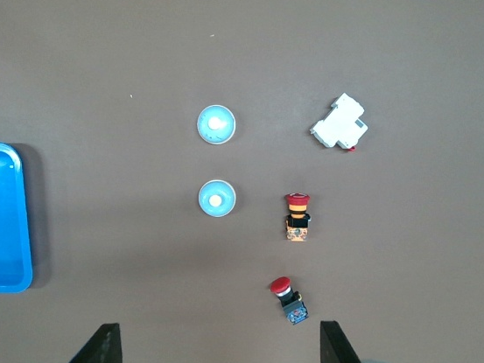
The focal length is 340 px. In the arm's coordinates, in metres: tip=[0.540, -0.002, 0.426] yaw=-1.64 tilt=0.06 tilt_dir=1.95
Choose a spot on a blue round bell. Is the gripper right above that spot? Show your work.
Blue round bell: at (216, 120)
Where the gripper would land: (248, 204)
Gap right in the picture ≈ -0.047 m
Gap up in the picture ≈ 0.138 m
Picture right, in the arm's axes = (cos(yaw), sin(yaw)) = (cos(-1.64), sin(-1.64)) = (-0.069, -0.998)
Picture up, in the arm's axes = (-sin(yaw), cos(yaw)) = (0.998, -0.069)
Move = gap right · picture right + gap up · picture up = -0.047 · (-0.069, -0.998) + 0.138 · (0.998, -0.069) = (0.141, 0.037) m
Target = tip + move = (0.540, -0.002) + (0.141, 0.037) = (0.681, 0.035) m
Distance to move = √(0.141² + 0.037²) = 0.146 m
Lined up (within 0.02 m)? 0.146 ≥ 0.02, so no
